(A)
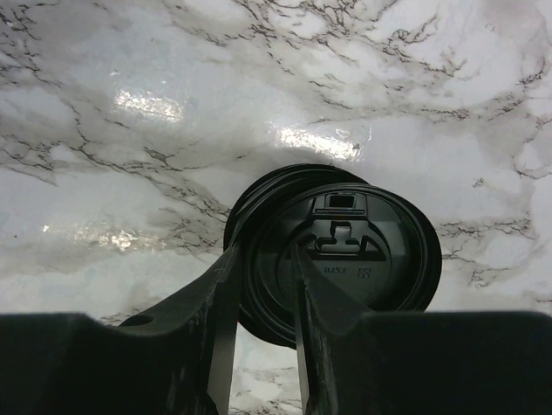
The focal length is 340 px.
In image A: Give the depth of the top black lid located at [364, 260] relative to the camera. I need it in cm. 18.2 cm.
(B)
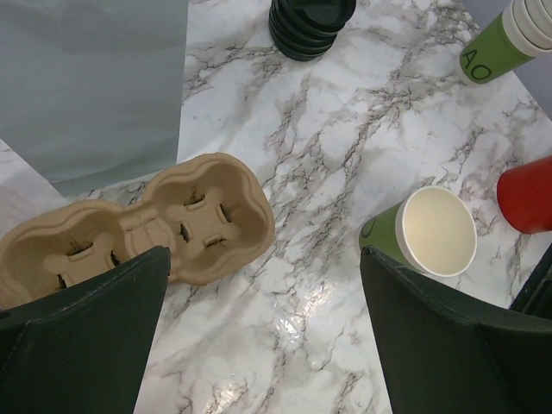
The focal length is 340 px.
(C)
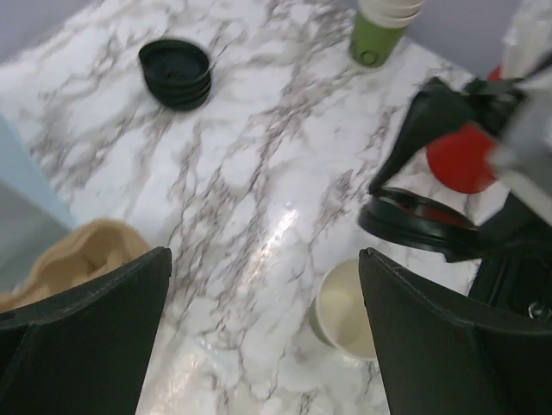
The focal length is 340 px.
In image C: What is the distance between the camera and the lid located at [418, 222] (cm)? 21.4 cm.
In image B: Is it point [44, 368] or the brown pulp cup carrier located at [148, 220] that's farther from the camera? The brown pulp cup carrier located at [148, 220].
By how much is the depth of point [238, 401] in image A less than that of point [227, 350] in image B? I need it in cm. 8.4 cm.
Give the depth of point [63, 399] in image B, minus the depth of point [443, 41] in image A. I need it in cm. -12.3 cm.
